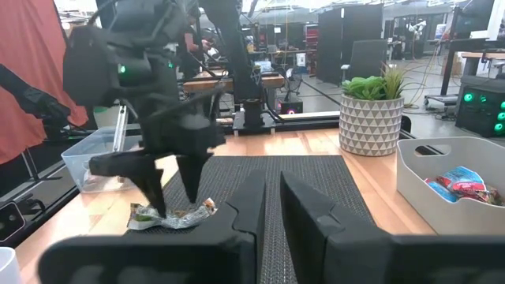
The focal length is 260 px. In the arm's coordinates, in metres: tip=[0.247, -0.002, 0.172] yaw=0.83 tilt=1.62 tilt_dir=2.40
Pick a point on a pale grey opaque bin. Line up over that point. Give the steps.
Pale grey opaque bin: at (465, 217)
Where the gripper would land: below the picture
Offset right in the picture: about 0.219 m
Offset up in the picture: about 0.143 m
Picture right, in the arm's axes = (cos(yaw), sin(yaw)) = (cos(0.83), sin(0.83)) = (0.675, 0.738)
Picture up, in the arm's axes = (-sin(yaw), cos(yaw)) = (-0.738, 0.675)
Move = offset right * picture right + offset up * picture up = 0.219 * (0.675, 0.738) + 0.143 * (-0.738, 0.675) = (0.042, 0.258) m
Target = tip + move = (0.247, -0.002) + (0.042, 0.258) = (0.289, 0.256) m
Distance to move = sqrt(0.042^2 + 0.258^2) = 0.261 m
Lined up already (within 0.02 m)? 0.261 >= 0.02, so no
